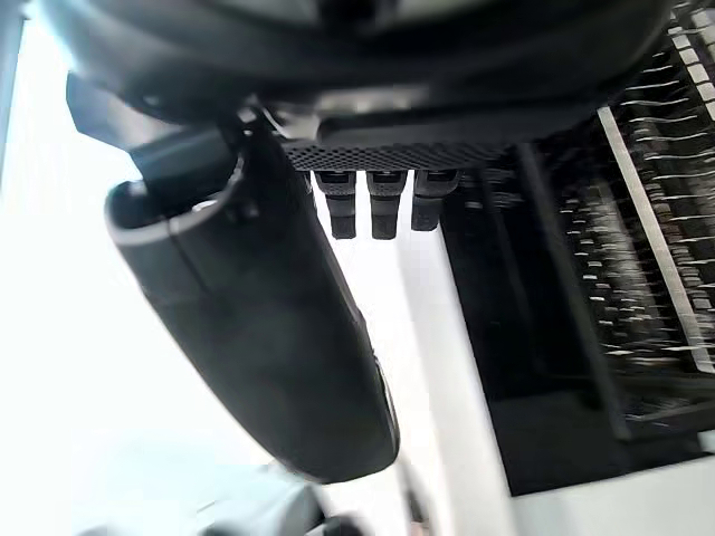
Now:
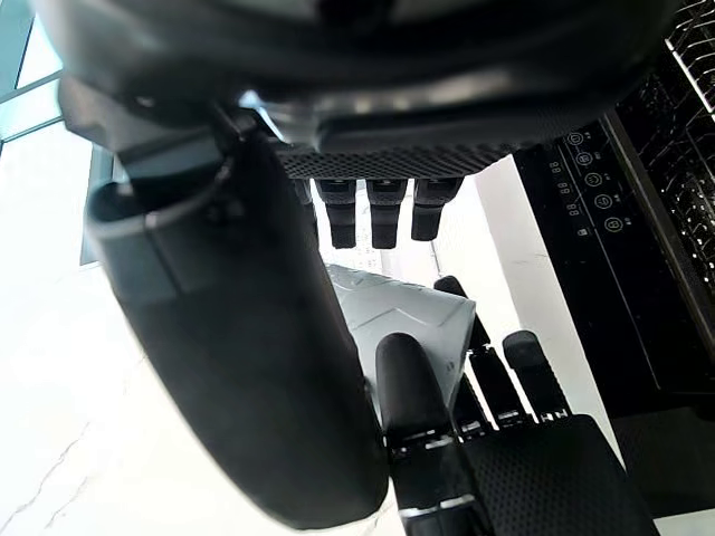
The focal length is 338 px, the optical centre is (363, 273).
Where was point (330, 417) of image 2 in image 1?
on the gripper
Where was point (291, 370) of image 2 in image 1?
on the gripper
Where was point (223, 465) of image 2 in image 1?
on the gripper
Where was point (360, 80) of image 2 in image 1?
on the gripper
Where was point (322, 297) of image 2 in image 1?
on the gripper
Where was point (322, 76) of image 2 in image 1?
on the gripper
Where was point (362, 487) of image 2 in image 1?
on the gripper
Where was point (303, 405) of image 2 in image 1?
on the gripper
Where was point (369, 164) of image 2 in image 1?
on the gripper
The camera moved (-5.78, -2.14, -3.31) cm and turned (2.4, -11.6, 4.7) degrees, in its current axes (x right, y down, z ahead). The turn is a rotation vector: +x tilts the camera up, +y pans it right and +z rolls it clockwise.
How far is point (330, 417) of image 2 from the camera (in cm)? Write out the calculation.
In image 1: it moves with the camera, so can't triangulate
Estimated depth ~ 6.6 cm
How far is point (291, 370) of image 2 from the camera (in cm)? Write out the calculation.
In image 1: it moves with the camera, so can't triangulate
Estimated depth ~ 5.9 cm
